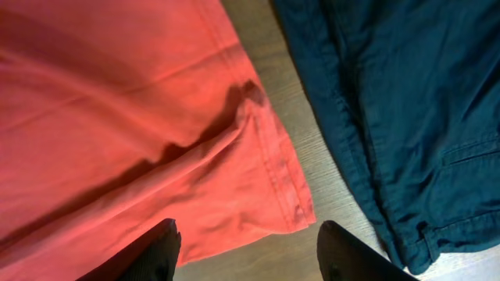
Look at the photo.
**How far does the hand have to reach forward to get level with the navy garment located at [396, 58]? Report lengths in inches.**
In the gripper's forward direction, the gap from the tips to the navy garment located at [396, 58] measures 5.0in.

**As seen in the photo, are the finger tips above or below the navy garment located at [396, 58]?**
In the photo, the finger tips are below the navy garment located at [396, 58].

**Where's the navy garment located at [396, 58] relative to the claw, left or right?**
The lateral correction needed for the navy garment located at [396, 58] is to the right.

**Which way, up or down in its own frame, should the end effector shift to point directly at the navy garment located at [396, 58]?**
For pointing at the navy garment located at [396, 58], the required vertical shift in the tool frame is up.

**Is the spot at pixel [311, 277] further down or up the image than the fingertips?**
In the image, the spot at pixel [311, 277] appears further down.

